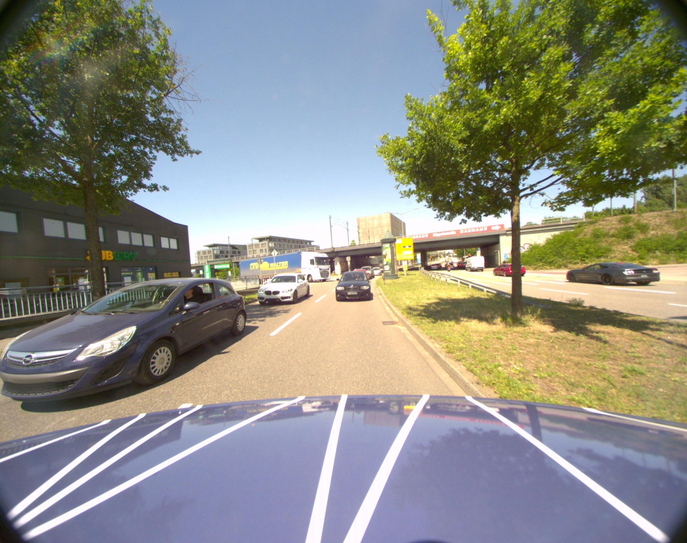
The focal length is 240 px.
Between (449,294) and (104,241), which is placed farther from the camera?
(104,241)

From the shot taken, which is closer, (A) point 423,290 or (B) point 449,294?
(B) point 449,294

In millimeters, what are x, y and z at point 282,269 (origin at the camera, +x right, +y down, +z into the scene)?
(-8467, -235, 33729)

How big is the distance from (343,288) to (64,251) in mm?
17154

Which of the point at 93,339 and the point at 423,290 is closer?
the point at 93,339

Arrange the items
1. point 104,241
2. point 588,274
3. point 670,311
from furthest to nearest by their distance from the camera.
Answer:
point 104,241 → point 588,274 → point 670,311

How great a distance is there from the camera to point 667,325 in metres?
5.83

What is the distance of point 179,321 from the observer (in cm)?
398

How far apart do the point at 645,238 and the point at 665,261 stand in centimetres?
652

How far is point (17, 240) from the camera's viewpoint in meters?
12.6

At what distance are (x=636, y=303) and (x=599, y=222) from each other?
124 ft

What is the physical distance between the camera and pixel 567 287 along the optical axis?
1506 centimetres

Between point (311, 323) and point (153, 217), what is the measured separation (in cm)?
2245

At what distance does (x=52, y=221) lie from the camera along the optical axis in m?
14.5

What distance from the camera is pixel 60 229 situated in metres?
14.7

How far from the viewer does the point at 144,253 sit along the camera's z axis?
20.6 metres

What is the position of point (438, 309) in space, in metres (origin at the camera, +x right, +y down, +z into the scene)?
(3.41, 1.35, 8.59)

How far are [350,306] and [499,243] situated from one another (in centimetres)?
4831

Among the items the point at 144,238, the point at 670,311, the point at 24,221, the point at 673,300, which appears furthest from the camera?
the point at 144,238

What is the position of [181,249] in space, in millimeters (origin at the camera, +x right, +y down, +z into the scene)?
(-16919, -2262, 25413)

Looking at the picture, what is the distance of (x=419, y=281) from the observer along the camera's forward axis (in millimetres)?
22882

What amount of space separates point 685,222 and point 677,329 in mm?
42728

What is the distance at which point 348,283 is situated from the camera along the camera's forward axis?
12388mm
